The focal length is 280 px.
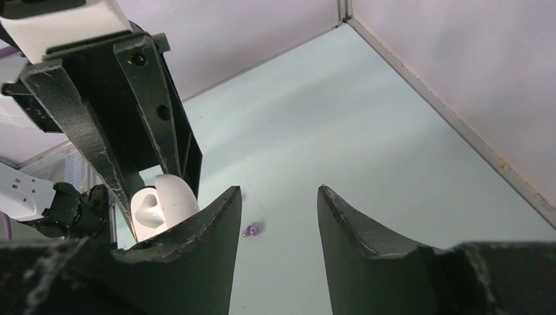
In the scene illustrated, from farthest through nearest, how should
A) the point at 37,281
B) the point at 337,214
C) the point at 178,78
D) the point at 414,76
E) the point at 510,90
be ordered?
the point at 178,78 > the point at 414,76 > the point at 510,90 > the point at 337,214 > the point at 37,281

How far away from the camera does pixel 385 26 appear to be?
64.0 centimetres

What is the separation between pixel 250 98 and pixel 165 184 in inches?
22.53

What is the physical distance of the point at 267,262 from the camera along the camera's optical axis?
19.37 inches

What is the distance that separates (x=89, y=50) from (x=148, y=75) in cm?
3.3

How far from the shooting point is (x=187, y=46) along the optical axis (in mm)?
703

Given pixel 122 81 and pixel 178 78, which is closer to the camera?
pixel 122 81

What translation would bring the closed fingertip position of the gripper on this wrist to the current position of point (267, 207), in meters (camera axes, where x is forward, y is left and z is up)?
(0.395, 0.024, -0.076)

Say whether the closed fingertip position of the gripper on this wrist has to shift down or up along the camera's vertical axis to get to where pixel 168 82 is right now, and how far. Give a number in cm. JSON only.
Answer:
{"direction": "up", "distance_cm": 6.6}

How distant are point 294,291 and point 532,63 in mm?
471

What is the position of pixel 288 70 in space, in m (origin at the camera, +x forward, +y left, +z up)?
(0.716, -0.020, 0.224)

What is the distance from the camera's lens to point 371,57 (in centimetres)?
67.3

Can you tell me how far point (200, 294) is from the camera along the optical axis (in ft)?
0.24

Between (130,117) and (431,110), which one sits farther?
(431,110)

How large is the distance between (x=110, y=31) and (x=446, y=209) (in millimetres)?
509

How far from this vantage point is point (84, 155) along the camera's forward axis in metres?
0.16

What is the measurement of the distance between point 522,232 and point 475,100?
226mm

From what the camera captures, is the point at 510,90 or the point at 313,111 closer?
the point at 510,90

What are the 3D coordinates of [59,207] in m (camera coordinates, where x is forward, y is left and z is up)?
(0.501, 0.397, -0.088)

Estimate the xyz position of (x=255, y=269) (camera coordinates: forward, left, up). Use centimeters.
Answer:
(49.1, 4.4, -19.3)

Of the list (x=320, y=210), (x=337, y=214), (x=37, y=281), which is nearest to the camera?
(x=37, y=281)

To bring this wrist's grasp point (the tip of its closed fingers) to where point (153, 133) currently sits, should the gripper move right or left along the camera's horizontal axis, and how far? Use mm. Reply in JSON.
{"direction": "left", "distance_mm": 78}

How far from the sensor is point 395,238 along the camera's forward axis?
79 mm

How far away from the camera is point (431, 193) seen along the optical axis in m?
0.49

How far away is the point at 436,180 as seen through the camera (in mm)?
494

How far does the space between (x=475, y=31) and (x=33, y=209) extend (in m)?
0.76

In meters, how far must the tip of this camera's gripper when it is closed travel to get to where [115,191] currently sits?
0.10
